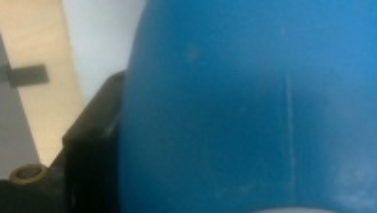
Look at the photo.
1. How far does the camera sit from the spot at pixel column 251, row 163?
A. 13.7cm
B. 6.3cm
B.
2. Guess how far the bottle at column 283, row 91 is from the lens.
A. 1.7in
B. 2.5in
B.
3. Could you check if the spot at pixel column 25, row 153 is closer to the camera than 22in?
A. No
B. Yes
A.
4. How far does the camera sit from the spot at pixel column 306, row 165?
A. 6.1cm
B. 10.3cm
A.
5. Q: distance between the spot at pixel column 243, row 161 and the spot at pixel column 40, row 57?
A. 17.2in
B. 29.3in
A.
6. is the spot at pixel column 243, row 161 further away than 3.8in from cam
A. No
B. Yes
A.
